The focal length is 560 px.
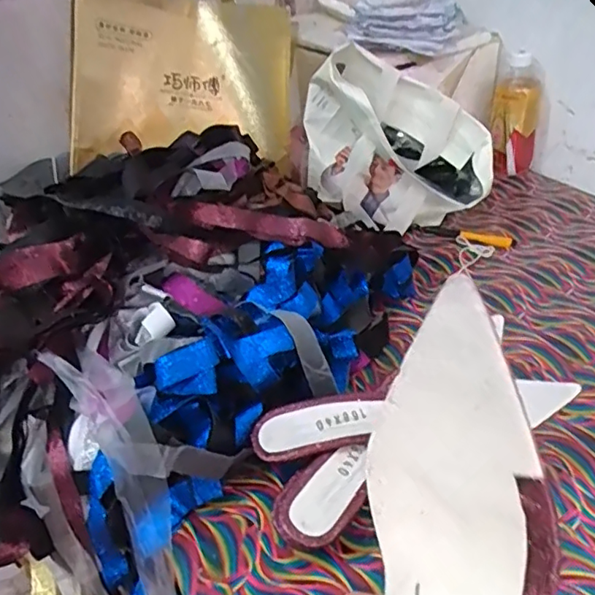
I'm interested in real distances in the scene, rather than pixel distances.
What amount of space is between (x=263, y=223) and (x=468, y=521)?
0.460 metres

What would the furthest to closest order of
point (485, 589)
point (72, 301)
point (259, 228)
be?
point (259, 228), point (72, 301), point (485, 589)

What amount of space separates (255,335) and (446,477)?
0.972ft

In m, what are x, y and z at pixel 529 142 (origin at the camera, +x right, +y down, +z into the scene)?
(0.386, -0.257, 0.936)

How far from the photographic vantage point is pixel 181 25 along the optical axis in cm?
85.6

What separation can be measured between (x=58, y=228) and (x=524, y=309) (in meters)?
0.514

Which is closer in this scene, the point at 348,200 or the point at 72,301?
the point at 72,301

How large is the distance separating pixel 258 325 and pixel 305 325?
0.048 metres

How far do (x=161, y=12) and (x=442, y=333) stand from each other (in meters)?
0.811

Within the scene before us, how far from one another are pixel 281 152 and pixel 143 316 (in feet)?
1.529

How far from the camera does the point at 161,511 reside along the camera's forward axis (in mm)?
440

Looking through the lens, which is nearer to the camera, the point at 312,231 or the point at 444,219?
the point at 312,231

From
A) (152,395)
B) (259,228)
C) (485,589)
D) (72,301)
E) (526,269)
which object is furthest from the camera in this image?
(526,269)

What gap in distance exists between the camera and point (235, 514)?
1.543 feet

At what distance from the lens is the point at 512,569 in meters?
0.209

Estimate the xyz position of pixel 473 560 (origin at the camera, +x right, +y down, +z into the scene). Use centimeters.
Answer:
(6.8, 10.2, 21.8)

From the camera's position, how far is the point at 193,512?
18.53 inches

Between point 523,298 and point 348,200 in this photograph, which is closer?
point 523,298

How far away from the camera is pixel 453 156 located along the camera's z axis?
31.71 inches

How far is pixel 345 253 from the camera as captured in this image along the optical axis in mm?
640

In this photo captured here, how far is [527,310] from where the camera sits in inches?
25.91

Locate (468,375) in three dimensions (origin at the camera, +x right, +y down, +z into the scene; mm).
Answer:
(66, 30, 219)

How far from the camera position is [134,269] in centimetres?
53.6
